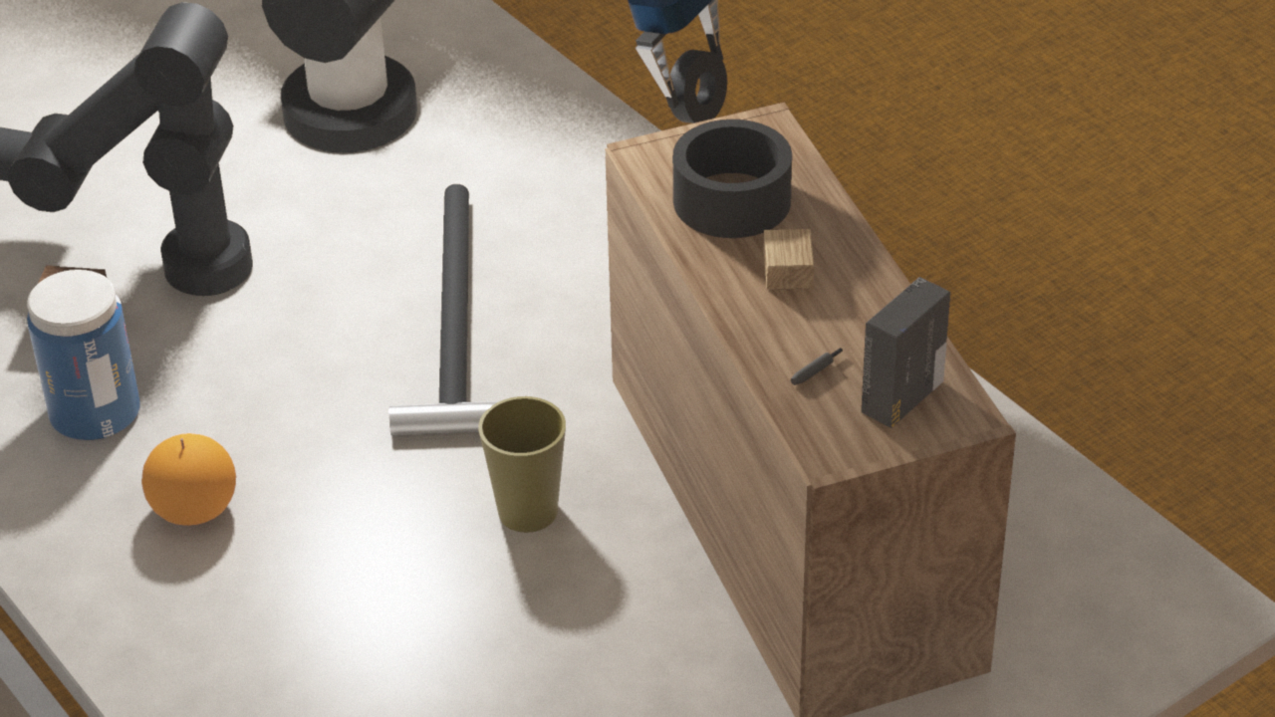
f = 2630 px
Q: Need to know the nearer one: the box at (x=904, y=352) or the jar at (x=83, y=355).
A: The box.
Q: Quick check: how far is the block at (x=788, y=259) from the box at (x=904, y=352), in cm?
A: approx 18 centimeters
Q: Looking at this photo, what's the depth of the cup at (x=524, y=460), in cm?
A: I'd say 218 centimeters.
